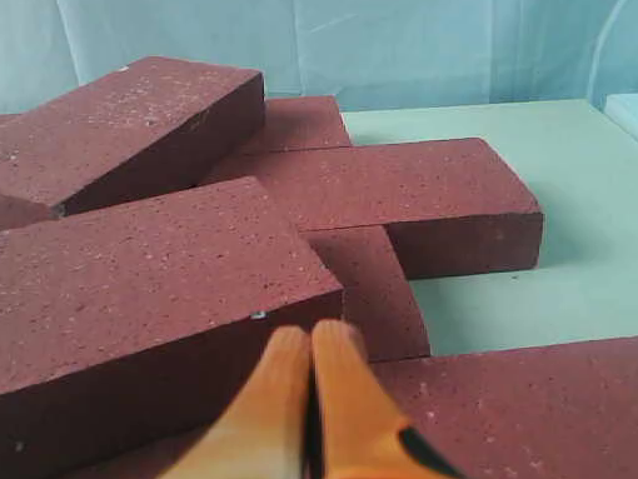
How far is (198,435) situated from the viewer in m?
0.274

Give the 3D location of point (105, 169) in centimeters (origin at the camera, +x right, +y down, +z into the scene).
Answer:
(-12.9, -4.3, 37.3)

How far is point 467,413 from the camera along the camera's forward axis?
0.277 m

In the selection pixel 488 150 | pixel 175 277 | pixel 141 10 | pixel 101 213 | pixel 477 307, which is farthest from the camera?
pixel 141 10

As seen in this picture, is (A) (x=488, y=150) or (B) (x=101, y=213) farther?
(A) (x=488, y=150)

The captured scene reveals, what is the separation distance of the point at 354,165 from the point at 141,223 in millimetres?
196

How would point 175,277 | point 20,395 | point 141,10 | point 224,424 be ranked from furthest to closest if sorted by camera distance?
point 141,10 → point 175,277 → point 20,395 → point 224,424

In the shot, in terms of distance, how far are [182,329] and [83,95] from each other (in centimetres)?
28.8

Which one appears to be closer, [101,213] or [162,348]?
[162,348]

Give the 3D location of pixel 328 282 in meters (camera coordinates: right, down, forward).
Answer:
(0.004, 0.019, 0.272)

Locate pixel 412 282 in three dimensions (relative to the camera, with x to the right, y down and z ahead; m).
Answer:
(0.065, 0.029, 0.432)

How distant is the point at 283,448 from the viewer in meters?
0.077

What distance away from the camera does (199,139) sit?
44.7cm

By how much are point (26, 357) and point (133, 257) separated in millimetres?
68

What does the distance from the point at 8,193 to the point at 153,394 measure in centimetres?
17.3

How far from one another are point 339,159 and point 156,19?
288 millimetres

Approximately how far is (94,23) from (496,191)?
446mm

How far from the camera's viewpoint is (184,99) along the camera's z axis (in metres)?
0.458

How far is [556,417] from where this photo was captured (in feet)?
0.900

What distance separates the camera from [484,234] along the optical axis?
419 millimetres

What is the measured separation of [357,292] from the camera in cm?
34.6

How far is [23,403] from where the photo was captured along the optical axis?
0.234 meters

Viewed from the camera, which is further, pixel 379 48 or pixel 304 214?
pixel 379 48
